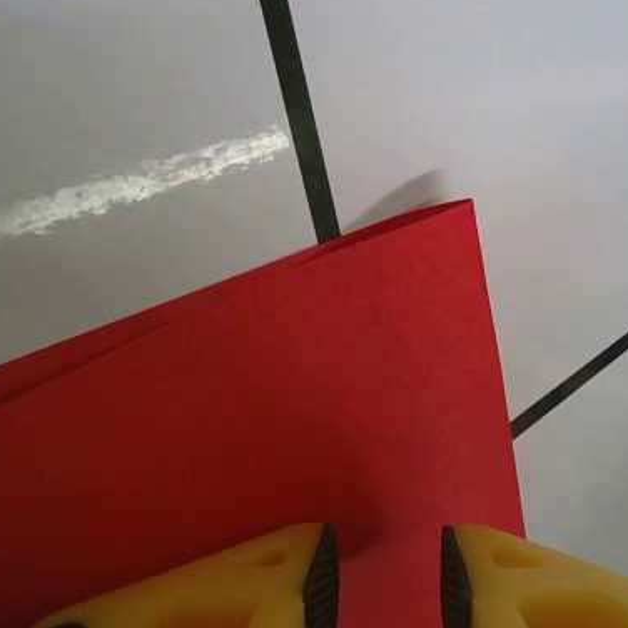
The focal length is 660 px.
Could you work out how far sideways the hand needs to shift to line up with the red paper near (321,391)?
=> 0.9 centimetres left, roughly.
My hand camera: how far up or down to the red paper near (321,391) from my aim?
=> Move 2.5 centimetres up.
